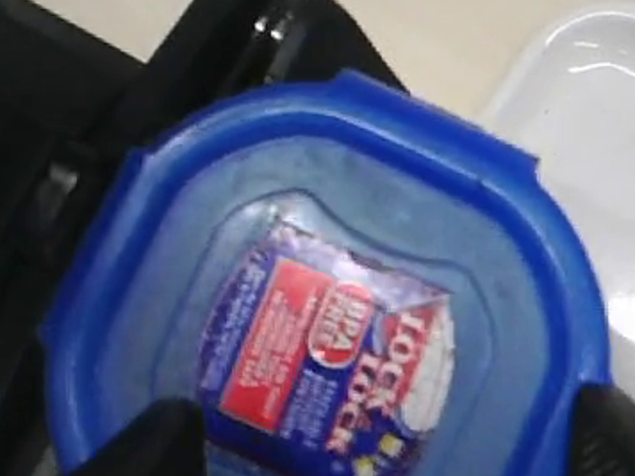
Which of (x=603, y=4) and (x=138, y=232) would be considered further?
(x=603, y=4)

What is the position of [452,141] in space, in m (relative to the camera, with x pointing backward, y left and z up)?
(-0.126, -0.019, 0.014)

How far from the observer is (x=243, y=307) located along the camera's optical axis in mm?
126

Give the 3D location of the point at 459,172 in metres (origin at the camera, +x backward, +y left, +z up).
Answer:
(-0.124, -0.020, 0.009)

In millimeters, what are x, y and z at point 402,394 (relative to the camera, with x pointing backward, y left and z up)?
(-122, -12, -22)

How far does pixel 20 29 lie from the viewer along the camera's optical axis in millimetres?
152

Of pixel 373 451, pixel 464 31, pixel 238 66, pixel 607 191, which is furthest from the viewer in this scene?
pixel 464 31

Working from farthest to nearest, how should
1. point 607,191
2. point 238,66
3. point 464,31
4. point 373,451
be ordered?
point 464,31, point 607,191, point 238,66, point 373,451

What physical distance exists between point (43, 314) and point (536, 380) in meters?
0.074

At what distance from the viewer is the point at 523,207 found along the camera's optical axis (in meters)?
0.122

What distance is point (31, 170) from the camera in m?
0.141

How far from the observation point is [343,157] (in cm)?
12.9

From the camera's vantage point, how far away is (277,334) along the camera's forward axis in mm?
124

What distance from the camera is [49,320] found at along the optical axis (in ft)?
0.436

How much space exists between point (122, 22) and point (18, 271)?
0.291 metres

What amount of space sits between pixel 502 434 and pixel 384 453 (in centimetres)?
1.6

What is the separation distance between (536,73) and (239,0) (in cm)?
19.1

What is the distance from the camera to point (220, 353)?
0.126 m

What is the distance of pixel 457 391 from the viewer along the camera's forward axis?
0.121 meters

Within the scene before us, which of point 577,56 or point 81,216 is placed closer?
point 81,216

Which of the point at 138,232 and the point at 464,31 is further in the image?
the point at 464,31

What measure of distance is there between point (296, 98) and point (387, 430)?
49 mm

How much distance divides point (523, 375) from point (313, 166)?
0.042 metres
